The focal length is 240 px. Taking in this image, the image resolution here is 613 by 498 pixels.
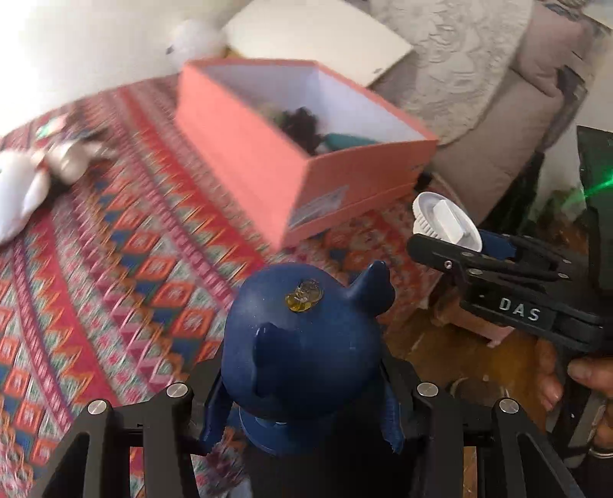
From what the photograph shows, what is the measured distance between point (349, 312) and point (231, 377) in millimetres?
48

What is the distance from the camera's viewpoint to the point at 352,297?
84 millimetres

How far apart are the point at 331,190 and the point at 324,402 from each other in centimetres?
21.8

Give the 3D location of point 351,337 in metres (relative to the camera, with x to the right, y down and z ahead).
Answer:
(0.015, 0.028, 0.076)

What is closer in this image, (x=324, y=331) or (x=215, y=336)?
(x=324, y=331)

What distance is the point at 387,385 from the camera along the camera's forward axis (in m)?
0.072

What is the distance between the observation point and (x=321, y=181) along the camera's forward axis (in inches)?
8.96

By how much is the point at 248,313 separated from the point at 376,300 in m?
0.048

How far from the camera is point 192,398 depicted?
6.3 centimetres

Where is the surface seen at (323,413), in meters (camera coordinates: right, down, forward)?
(0.006, 0.058, 0.073)

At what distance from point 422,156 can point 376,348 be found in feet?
1.147

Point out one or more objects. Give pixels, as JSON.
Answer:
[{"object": "patterned table", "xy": [127, 245]}]

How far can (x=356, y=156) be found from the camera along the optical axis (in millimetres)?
227

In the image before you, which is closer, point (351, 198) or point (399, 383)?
point (399, 383)

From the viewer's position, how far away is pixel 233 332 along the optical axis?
0.077 m

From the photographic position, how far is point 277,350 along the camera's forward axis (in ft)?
0.211

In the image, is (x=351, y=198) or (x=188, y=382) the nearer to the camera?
(x=188, y=382)

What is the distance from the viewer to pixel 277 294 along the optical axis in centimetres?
8.0
